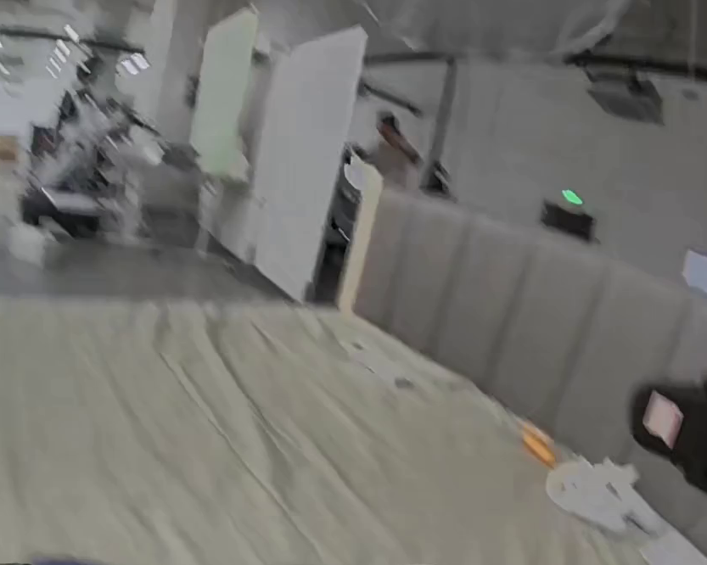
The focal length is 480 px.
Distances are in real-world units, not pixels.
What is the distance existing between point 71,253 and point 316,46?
2.31 metres

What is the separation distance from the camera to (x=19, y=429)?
0.42 metres

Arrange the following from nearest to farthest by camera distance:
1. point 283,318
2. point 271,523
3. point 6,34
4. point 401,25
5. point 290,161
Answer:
point 271,523 < point 283,318 < point 401,25 < point 290,161 < point 6,34

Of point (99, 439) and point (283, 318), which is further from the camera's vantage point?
point (283, 318)

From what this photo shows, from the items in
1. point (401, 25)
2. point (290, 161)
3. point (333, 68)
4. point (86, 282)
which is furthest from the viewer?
point (290, 161)

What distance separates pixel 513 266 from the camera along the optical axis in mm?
961

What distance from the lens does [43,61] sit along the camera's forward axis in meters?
5.63

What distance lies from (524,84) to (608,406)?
8252mm

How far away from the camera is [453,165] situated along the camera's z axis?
8.94 metres

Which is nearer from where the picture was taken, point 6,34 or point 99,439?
point 99,439

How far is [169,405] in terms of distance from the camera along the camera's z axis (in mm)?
586

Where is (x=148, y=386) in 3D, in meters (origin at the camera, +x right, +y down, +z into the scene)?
(-0.281, 0.143, 0.615)

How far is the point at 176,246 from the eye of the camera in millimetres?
4149

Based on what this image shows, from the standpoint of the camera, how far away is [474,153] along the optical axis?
334.06 inches

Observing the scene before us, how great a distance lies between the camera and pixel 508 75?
798.2 cm

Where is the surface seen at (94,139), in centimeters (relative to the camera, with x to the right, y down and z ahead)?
(-210.3, -129.6, 360.7)

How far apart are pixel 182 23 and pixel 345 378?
5.91 metres

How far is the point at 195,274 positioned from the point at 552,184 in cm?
605.1

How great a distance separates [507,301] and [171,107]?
5.50 meters

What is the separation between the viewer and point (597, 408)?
79.4 centimetres

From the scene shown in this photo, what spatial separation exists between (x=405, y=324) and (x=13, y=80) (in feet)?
23.42

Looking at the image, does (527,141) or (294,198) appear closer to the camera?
(294,198)

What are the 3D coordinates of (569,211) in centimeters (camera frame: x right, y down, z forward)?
(334.9, -114.0, 713.8)
